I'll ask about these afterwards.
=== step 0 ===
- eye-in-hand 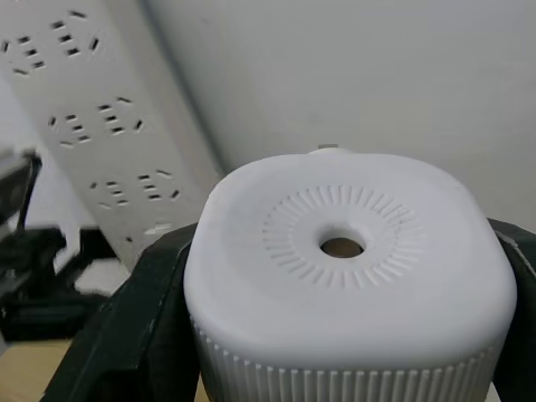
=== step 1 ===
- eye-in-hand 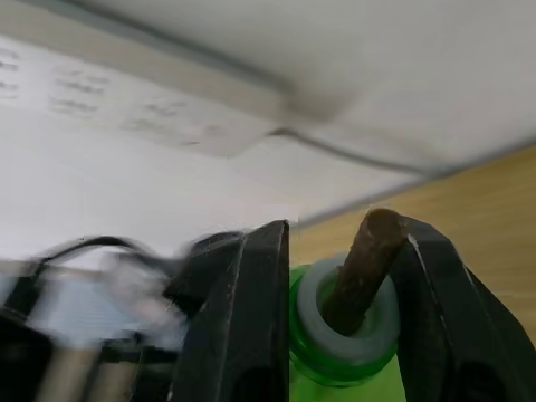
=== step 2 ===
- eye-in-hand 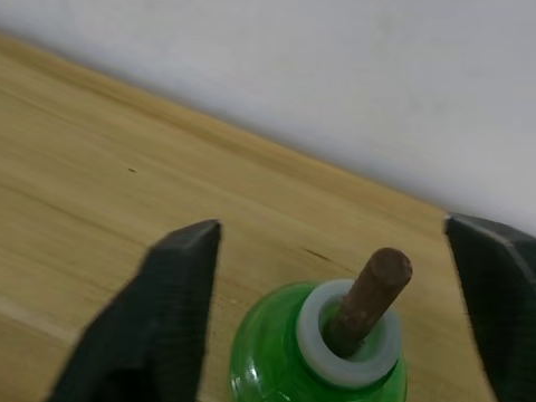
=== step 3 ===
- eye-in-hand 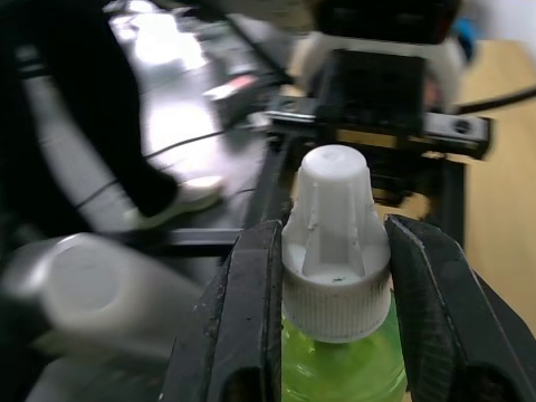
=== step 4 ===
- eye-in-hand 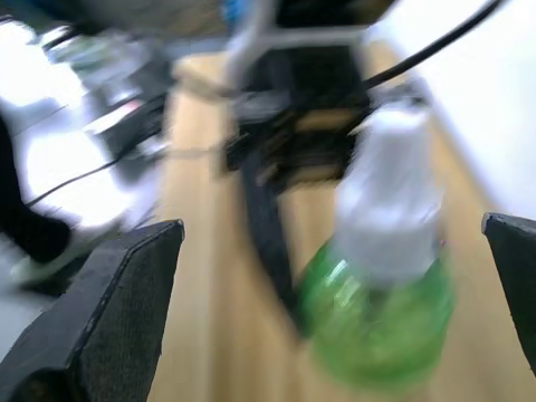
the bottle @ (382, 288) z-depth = 119 mm.
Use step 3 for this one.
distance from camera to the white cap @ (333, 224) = 90 mm.
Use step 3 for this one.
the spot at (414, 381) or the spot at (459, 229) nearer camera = The spot at (414, 381).
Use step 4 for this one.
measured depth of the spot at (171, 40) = 262 mm.
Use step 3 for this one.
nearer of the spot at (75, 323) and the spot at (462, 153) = The spot at (462, 153).
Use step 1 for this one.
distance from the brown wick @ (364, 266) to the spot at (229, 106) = 207 mm.
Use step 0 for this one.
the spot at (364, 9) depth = 189 mm.
